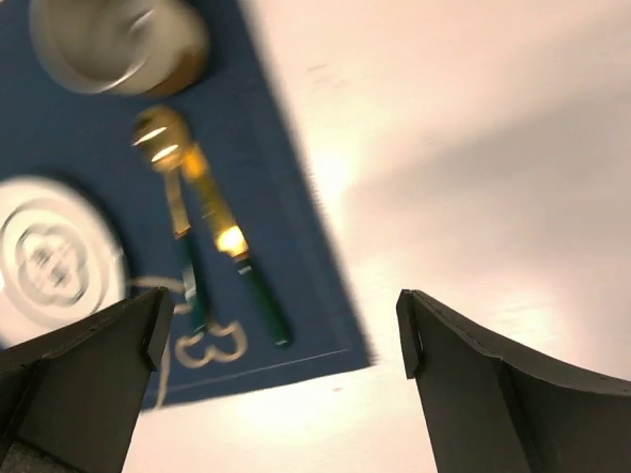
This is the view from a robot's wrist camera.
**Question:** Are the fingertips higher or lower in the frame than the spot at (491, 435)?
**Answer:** In the frame, the fingertips appear higher than the spot at (491, 435).

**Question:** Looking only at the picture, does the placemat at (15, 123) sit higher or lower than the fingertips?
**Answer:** In the picture, the placemat at (15, 123) appears higher than the fingertips.

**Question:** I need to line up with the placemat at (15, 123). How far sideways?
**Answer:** Something like 0.243 m left.

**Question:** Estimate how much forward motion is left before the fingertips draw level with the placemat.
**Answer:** Approx. 0.232 m.

